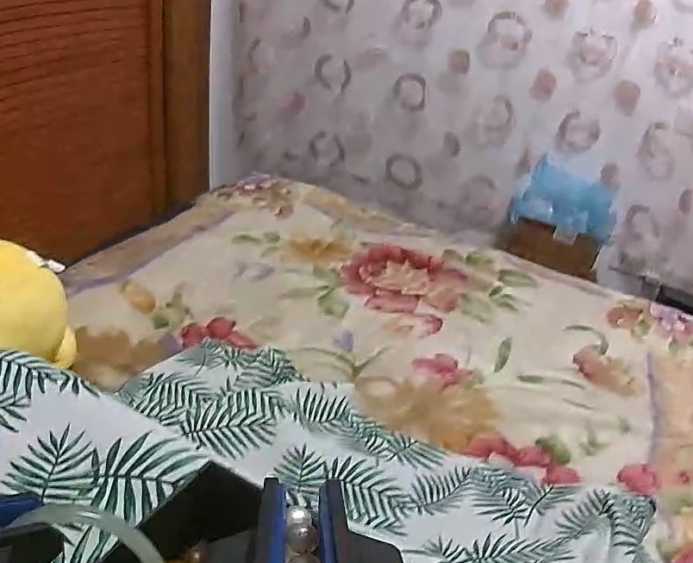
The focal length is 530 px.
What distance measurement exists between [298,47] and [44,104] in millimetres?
1326

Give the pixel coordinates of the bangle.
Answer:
[141,548]

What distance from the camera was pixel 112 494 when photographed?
284 mm

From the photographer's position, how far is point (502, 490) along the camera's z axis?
633 millimetres

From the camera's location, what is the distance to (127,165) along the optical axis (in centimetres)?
118.6

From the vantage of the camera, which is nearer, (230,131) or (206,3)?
(206,3)

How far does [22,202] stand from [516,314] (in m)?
1.038

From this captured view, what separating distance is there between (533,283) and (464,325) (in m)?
0.284

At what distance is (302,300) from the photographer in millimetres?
1033

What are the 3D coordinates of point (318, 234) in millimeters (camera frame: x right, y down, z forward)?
(-66, -112, 1277)

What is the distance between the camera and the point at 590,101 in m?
1.706

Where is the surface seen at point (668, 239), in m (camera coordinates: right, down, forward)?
(1.197, -0.202, 1.720)

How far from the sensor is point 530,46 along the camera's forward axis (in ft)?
5.591

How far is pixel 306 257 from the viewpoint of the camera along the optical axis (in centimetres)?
119.1

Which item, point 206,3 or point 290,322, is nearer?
point 290,322

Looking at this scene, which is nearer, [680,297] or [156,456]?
[156,456]

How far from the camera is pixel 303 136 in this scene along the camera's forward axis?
2.177 metres

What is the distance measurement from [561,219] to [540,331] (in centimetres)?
88.4
